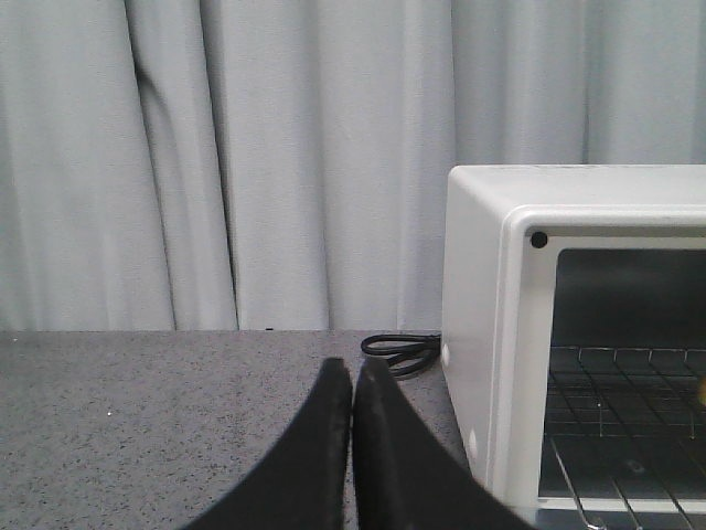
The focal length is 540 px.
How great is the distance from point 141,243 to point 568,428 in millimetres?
476

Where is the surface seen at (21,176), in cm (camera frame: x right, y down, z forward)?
(-37.6, -7.6, 62.1)

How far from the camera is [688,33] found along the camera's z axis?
560 millimetres

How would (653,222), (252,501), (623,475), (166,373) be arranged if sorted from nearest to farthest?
(252,501)
(653,222)
(623,475)
(166,373)

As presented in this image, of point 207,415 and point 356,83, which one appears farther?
point 356,83

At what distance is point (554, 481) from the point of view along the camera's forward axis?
30.9 cm

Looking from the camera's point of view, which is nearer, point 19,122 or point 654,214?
point 654,214

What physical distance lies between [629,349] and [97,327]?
1.877 feet

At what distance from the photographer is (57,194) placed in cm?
62.1

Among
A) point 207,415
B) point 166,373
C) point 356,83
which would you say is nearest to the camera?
point 207,415

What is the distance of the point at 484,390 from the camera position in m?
0.299

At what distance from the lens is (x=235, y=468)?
0.400 metres

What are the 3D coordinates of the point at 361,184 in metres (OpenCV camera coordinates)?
(0.009, -0.066, 0.620)

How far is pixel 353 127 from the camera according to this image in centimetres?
60.5

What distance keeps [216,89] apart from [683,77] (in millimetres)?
491

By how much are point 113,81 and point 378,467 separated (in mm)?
596

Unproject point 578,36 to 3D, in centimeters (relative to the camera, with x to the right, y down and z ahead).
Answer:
(24.1, -22.1, 58.9)

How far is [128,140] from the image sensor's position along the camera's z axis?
1.939 feet

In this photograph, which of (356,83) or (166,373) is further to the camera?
(356,83)

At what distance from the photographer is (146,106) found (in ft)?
1.958

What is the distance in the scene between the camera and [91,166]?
0.605 m

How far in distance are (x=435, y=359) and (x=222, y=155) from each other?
318mm

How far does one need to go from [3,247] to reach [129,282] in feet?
0.516
